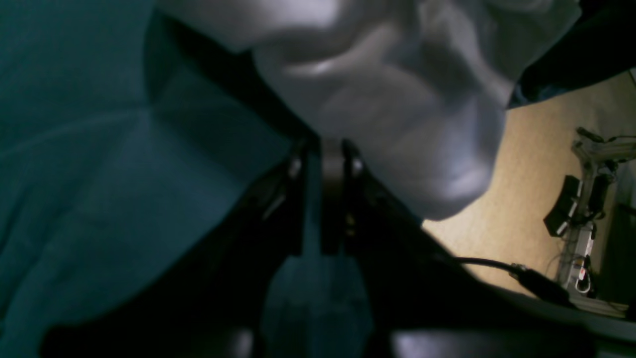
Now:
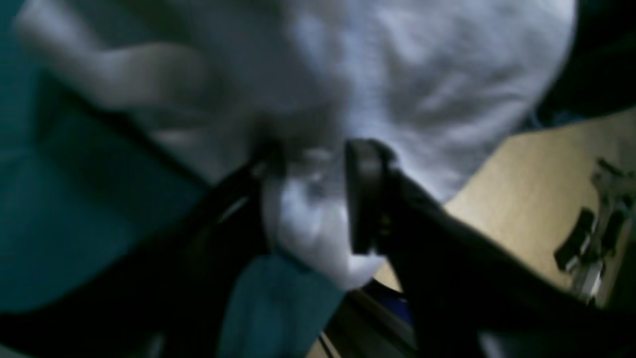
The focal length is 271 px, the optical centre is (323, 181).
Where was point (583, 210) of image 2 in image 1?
[567, 177]
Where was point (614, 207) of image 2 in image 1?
[597, 172]
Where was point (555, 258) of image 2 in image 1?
[546, 225]
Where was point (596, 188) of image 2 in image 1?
[577, 156]
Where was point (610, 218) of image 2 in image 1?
[595, 182]
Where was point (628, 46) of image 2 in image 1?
[605, 13]
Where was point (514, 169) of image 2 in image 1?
[502, 144]
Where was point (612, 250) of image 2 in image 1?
[601, 213]
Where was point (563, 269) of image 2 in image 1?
[554, 235]
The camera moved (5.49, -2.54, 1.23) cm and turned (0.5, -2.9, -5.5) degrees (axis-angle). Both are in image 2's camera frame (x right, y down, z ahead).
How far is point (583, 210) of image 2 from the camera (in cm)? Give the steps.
In image 1: (567, 177)
Lens distortion: small
With the camera's turn undone = (567, 177) rotated by (-0.5, 2.9, 5.5) degrees = (592, 204)
Disparity in x = 592 − 583 = 9 px, too small to triangulate
Depth by eye ≈ 133.2 cm
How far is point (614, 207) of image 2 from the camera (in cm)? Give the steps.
In image 1: (597, 172)
Lens distortion: too large to triangulate
Depth by eye ≈ 136.3 cm
